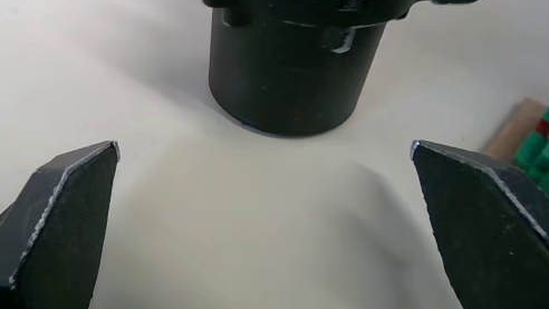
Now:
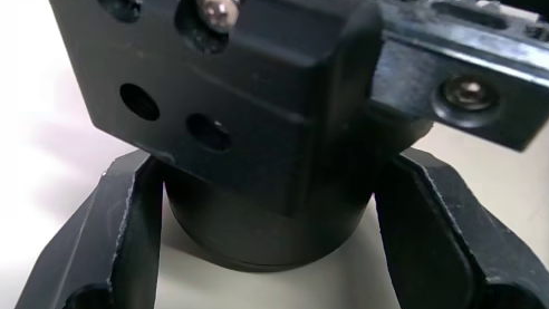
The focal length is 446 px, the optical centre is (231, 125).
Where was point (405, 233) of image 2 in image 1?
on the gripper
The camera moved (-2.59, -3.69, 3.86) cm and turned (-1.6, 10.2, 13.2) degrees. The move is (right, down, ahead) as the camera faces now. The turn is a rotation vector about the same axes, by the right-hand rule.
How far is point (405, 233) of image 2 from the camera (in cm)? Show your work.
Match in image 1: it moves with the camera, so can't triangulate
Depth by eye: about 7.6 cm
